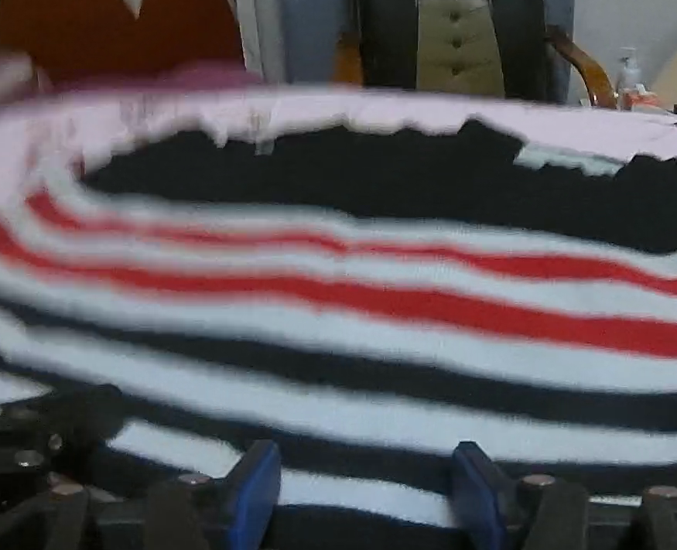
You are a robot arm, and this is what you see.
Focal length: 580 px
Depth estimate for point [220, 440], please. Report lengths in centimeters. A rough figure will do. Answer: about 17 cm
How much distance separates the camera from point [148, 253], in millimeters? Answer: about 259 mm
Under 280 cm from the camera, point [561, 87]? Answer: yes
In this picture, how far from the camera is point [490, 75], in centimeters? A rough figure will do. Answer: about 125 cm
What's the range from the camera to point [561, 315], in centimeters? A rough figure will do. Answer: about 20 cm
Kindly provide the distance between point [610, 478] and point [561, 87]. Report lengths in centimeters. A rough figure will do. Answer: about 137 cm
